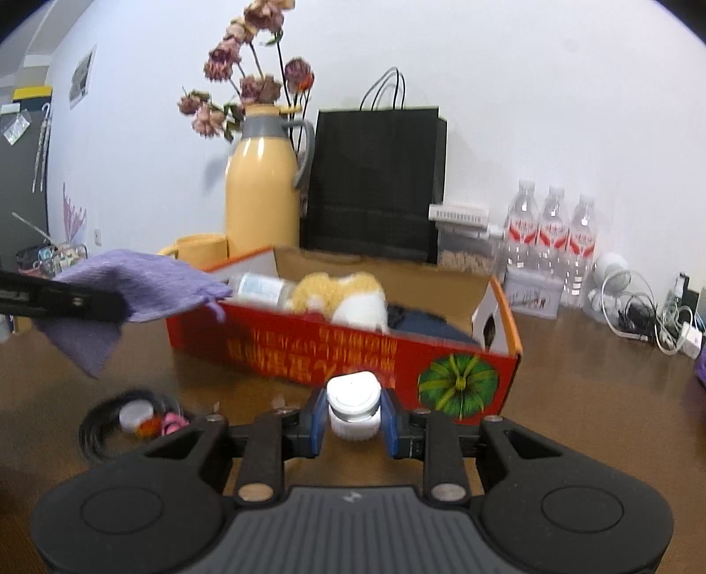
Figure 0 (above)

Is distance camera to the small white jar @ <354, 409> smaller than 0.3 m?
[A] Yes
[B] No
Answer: A
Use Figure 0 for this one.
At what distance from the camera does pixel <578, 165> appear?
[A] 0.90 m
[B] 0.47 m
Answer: B
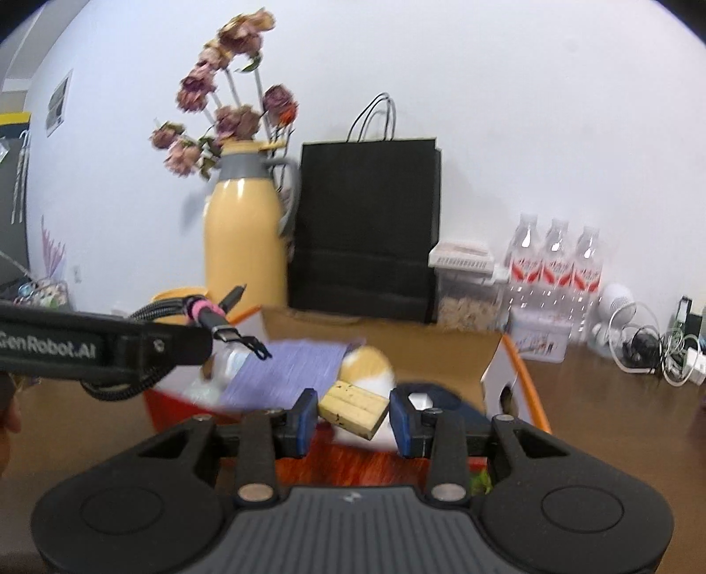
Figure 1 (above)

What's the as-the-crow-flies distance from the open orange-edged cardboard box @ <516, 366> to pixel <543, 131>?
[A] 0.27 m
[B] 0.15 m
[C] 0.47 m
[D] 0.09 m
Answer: C
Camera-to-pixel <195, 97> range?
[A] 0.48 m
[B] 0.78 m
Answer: A
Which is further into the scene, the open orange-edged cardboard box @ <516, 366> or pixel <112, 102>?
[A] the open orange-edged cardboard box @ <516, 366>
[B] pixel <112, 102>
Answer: B
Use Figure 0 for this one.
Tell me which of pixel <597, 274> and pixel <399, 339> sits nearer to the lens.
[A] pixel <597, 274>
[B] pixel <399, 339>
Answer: B
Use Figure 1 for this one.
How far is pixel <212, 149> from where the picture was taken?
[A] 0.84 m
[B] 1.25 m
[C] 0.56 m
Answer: C
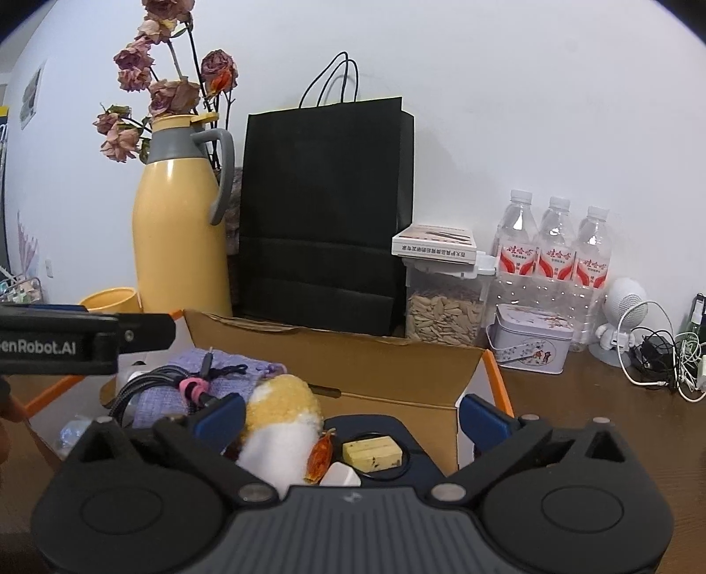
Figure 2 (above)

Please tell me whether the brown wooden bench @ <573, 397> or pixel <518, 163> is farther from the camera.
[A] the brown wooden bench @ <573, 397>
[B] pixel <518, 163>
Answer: B
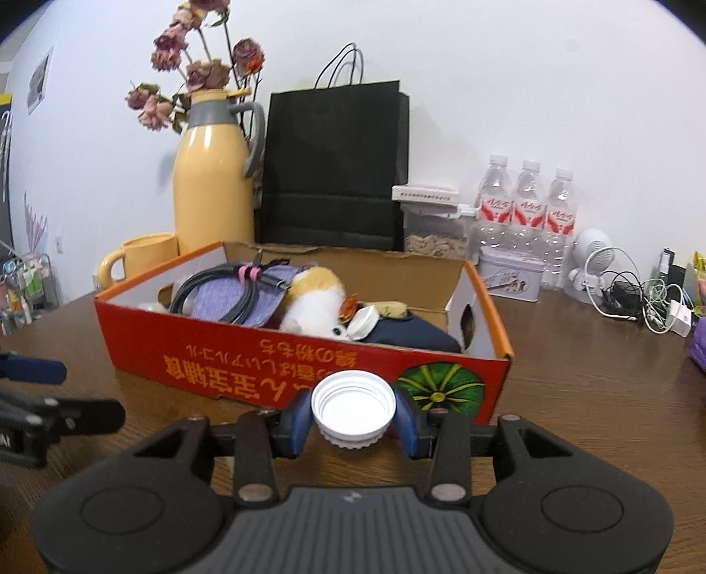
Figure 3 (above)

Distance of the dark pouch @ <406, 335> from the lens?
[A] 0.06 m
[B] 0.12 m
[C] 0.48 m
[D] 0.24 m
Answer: D
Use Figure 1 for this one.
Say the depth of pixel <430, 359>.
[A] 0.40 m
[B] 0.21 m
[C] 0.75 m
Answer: A
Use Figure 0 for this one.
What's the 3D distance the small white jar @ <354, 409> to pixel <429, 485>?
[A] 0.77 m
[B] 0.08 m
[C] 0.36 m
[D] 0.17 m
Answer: B
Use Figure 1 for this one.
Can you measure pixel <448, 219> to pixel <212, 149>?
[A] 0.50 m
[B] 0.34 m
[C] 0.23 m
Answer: A
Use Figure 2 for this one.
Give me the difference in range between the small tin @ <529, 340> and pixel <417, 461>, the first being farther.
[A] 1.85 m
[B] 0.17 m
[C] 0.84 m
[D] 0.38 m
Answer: B
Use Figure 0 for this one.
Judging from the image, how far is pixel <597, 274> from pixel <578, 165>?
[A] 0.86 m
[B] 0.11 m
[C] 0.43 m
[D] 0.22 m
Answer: D
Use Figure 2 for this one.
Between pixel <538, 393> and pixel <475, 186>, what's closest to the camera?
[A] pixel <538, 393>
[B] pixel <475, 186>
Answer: A
